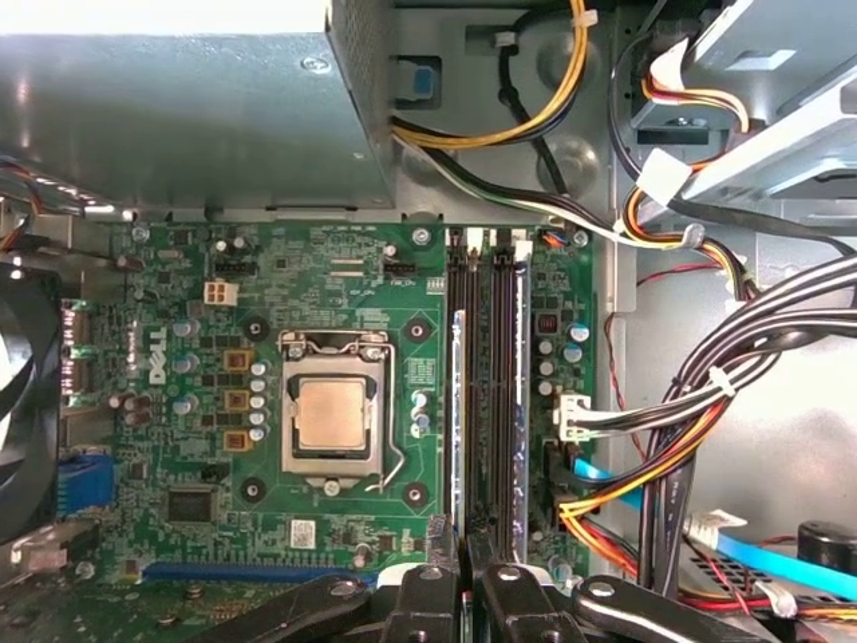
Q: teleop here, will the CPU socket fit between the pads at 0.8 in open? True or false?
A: False.
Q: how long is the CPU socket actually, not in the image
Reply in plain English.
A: It comes to about 2.8 in.
